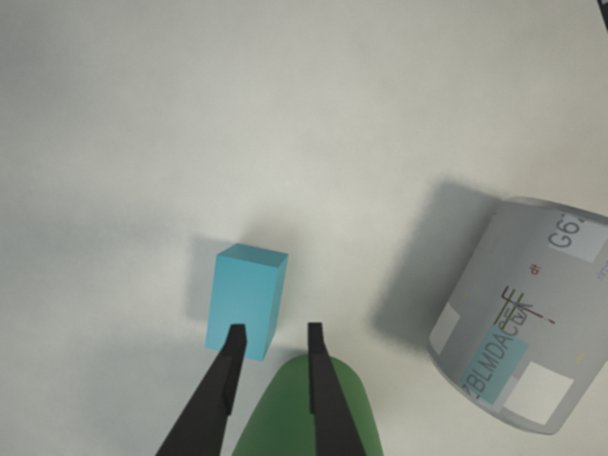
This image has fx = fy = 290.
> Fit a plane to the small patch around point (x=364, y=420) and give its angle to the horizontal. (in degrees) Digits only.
85
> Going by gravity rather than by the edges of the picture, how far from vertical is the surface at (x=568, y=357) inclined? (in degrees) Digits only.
90
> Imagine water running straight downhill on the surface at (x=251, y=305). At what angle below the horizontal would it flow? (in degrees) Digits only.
0
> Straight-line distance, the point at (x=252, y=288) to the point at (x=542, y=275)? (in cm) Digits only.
15.6
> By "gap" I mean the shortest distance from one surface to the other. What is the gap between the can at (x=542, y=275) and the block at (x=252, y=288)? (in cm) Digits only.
10.1
